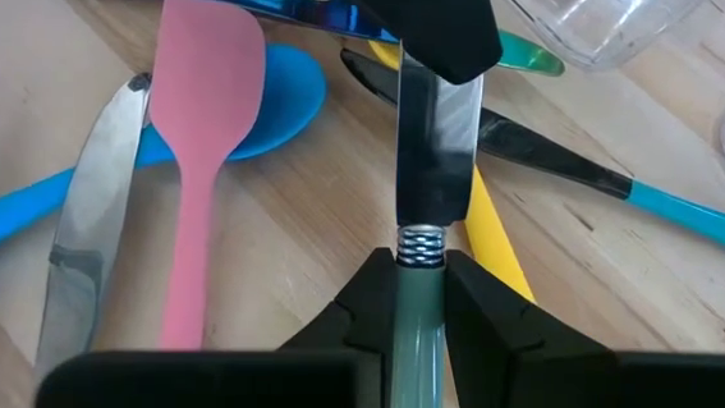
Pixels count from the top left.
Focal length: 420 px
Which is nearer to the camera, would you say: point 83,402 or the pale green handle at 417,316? Point 83,402.
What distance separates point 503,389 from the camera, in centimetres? 6.3 centimetres.
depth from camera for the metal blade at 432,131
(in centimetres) 9.2 centimetres.
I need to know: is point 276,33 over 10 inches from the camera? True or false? False.
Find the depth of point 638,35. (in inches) 8.3 inches.
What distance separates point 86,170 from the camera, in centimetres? 14.5 centimetres.
